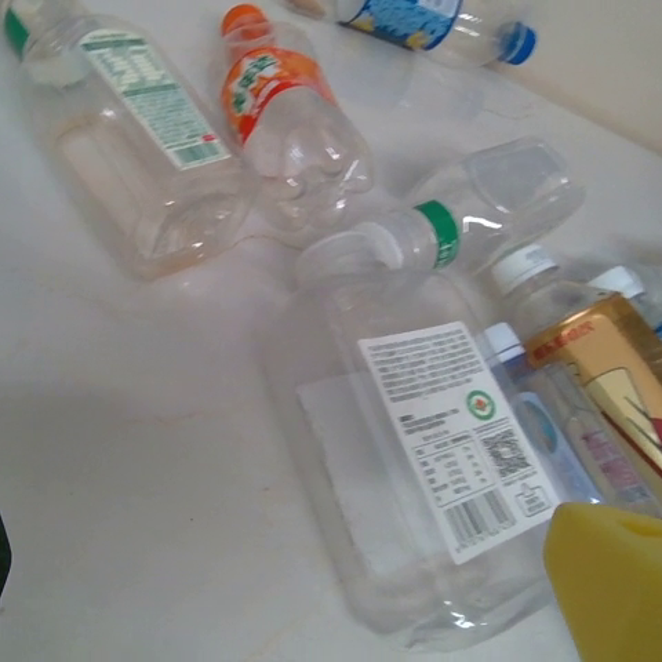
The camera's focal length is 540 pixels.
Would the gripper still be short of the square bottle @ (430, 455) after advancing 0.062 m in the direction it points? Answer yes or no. yes
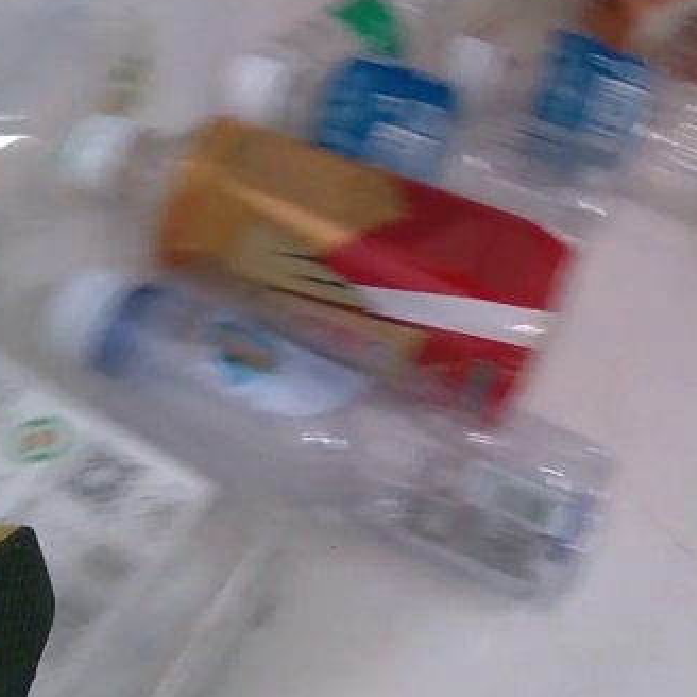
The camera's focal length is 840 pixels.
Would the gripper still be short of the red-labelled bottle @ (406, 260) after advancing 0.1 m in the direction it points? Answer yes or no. yes
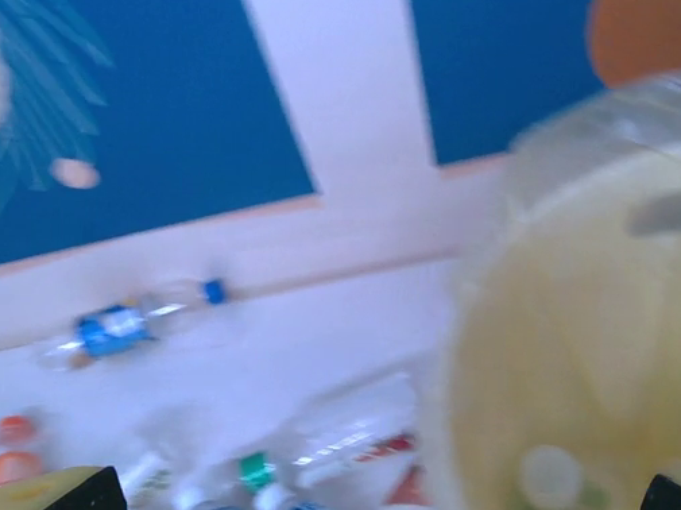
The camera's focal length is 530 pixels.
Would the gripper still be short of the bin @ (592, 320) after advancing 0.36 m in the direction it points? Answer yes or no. no
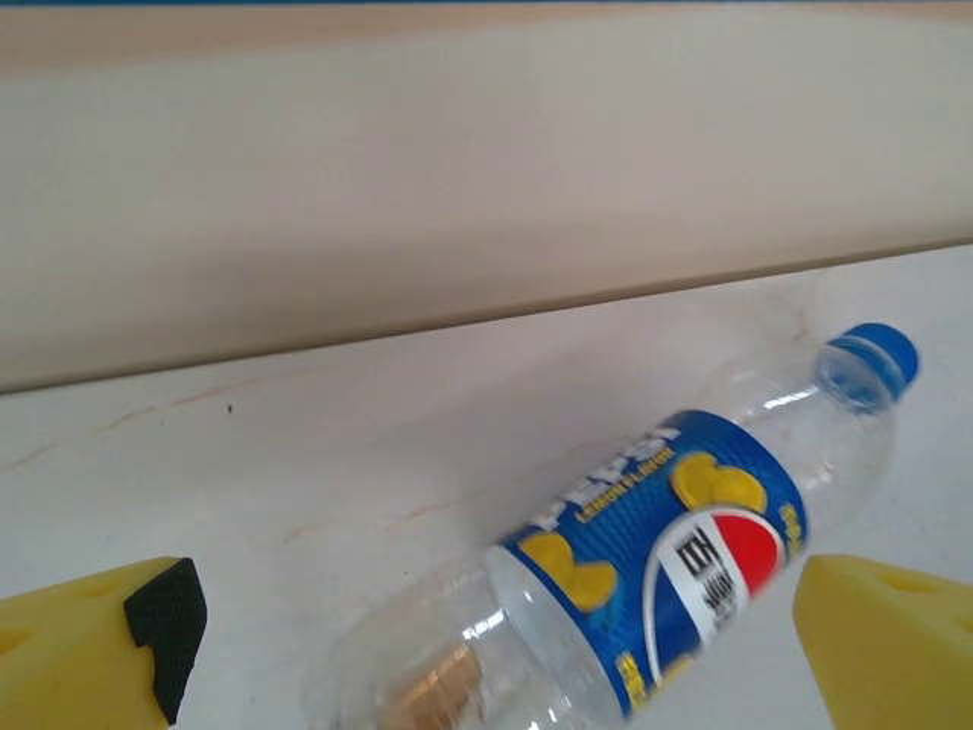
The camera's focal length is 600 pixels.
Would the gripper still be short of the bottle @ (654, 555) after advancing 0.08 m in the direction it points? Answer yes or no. no
